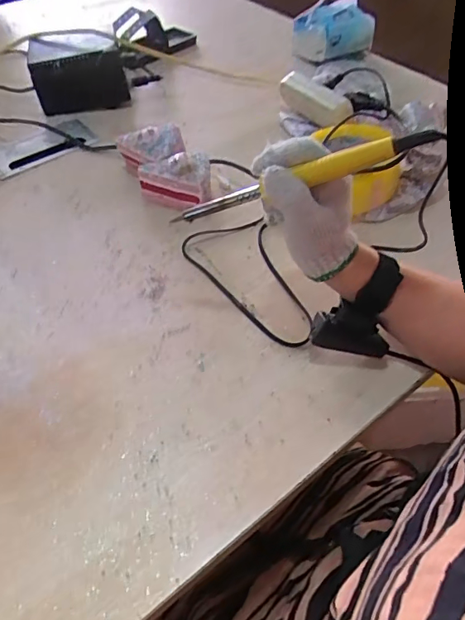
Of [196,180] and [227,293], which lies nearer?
[227,293]

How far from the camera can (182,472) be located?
409 mm

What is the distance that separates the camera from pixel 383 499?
0.485 metres

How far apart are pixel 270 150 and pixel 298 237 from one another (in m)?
0.076

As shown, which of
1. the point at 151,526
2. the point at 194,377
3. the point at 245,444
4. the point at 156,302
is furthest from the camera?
the point at 156,302

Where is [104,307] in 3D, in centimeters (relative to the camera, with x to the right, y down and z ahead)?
(-13.9, -0.2, 52.7)

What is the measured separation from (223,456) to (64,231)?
1.189 feet

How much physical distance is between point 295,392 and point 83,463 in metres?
0.199

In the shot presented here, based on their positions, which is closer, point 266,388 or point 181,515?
point 181,515

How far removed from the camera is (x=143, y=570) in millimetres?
359

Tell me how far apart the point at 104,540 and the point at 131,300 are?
0.810ft

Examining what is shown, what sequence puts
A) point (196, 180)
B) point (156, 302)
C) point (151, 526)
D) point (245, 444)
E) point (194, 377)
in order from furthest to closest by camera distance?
point (196, 180)
point (156, 302)
point (194, 377)
point (245, 444)
point (151, 526)

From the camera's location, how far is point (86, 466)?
16.23 inches

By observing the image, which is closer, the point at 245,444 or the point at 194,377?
the point at 245,444

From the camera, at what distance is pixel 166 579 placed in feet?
1.165

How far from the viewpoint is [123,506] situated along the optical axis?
0.391 meters

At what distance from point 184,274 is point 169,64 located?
1.516ft

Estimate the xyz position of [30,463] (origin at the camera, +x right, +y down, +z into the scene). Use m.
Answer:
(-0.172, 0.131, 0.413)

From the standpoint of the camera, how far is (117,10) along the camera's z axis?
112.1cm

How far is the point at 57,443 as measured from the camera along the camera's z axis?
1.397 feet

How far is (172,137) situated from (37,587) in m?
0.518

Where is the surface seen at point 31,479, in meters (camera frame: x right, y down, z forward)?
(-0.168, 0.142, 0.403)

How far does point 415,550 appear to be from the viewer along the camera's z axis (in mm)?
253
